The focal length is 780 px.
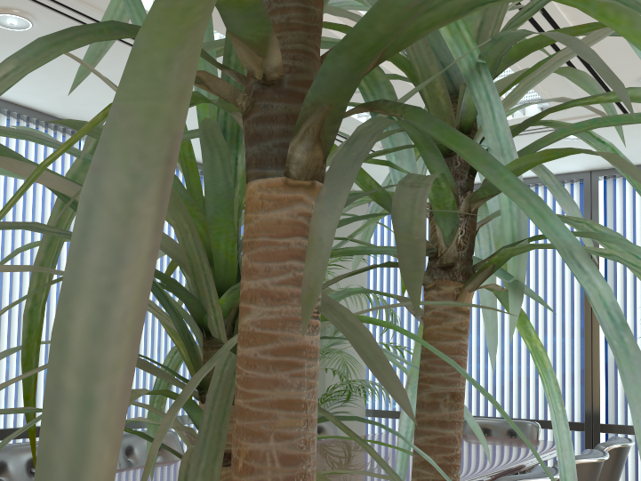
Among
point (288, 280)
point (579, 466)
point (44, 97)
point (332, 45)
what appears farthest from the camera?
point (44, 97)

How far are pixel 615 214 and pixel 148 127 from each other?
7491 millimetres

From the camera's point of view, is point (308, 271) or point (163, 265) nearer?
point (308, 271)

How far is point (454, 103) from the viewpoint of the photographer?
0.66m

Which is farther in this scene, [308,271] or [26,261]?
[26,261]

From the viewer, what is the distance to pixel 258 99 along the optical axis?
45 cm

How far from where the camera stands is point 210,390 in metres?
0.44

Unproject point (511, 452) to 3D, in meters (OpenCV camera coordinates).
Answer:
(1.17, 1.30, 4.77)

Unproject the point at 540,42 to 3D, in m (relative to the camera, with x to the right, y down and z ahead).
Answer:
(0.17, -0.15, 0.62)

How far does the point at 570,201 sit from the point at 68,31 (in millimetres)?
556

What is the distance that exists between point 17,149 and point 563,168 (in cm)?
461

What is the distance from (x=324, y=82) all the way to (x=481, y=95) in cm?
24

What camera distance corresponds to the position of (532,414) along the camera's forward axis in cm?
731

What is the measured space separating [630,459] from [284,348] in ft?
23.5

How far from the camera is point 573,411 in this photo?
7151 millimetres

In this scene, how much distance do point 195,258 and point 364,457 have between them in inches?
158

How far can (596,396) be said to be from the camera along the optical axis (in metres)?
6.91

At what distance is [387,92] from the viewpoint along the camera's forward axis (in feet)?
2.07

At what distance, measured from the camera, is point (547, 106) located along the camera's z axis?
5502 mm

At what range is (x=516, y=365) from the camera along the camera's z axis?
24.4ft

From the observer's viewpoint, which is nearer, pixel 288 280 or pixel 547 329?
pixel 288 280

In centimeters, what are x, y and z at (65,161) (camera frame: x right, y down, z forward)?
(-194, -60, 595)

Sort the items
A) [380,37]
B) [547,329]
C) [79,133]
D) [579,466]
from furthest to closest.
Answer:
[547,329] → [579,466] → [79,133] → [380,37]
